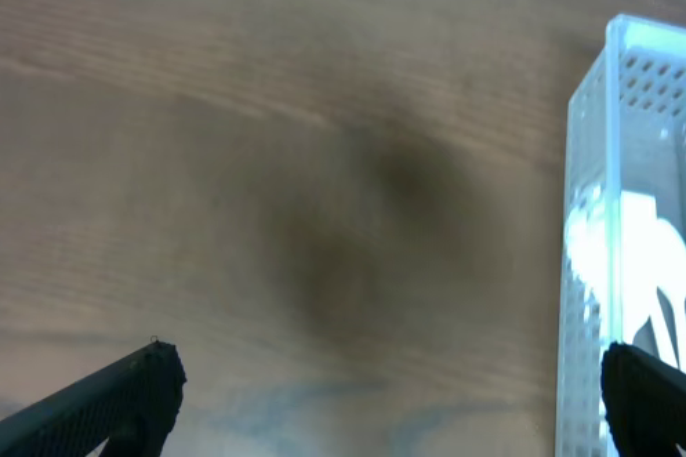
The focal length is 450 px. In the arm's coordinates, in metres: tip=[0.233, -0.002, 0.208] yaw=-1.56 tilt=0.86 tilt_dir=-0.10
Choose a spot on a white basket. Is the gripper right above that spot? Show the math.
White basket: at (679, 124)
Spot straight below the gripper: (343, 385)
Gap right in the picture: about 0.286 m
Gap up in the picture: about 0.216 m
Picture right, in the arm's axes = (cos(yaw), sin(yaw)) = (cos(-1.56), sin(-1.56)) = (0.011, -1.000)
Picture up, in the arm's axes = (-sin(yaw), cos(yaw)) = (1.000, 0.011)
Move = gap right * picture right + gap up * picture up = 0.286 * (0.011, -1.000) + 0.216 * (1.000, 0.011) = (0.219, -0.284) m
Target = tip + move = (0.233, -0.002) + (0.219, -0.284) = (0.452, -0.286) m
Length of the move = sqrt(0.219^2 + (-0.284)^2) = 0.359 m
Lined up (within 0.02 m)? 0.359 >= 0.02, so no
